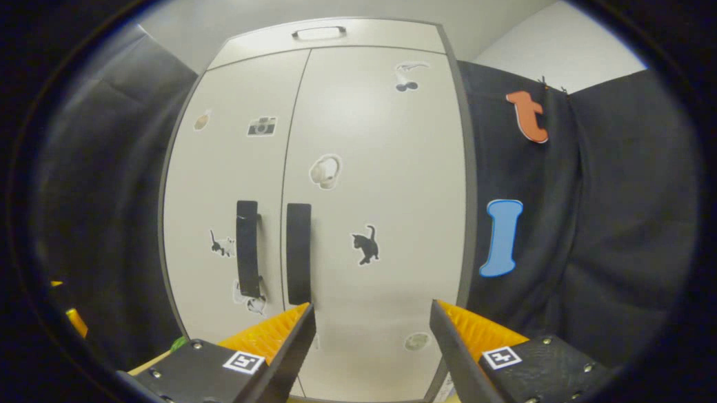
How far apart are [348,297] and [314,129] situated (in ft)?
1.112

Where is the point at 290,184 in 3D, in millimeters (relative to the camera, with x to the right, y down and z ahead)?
(-114, -34, 361)

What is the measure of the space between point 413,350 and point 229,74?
827mm

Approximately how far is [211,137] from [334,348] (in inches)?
20.67

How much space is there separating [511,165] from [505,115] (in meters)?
0.232

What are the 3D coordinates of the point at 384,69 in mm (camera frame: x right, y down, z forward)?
(51, -329, 405)

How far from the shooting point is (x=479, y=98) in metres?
0.636

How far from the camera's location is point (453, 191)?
375 millimetres

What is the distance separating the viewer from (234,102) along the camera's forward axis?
0.380m

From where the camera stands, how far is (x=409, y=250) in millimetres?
359

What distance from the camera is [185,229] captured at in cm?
33.3

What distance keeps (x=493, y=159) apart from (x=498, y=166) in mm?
31

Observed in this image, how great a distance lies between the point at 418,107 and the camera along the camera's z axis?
1.285 feet

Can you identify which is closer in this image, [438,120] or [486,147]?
[438,120]

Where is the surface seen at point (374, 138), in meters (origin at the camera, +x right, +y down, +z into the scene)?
(0.027, -0.129, 0.382)

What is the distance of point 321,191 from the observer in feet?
1.189

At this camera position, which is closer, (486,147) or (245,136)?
(245,136)

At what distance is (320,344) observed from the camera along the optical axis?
32.6 cm

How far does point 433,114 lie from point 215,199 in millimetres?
453

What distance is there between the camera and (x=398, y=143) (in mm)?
381

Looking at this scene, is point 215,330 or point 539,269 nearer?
point 215,330
